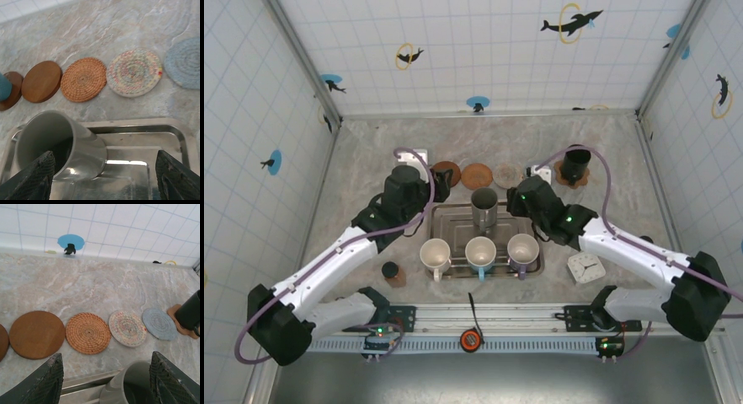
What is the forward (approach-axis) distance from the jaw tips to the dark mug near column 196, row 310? 31.4 centimeters ahead.
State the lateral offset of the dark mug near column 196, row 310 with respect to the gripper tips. It's 24.7 centimeters right.
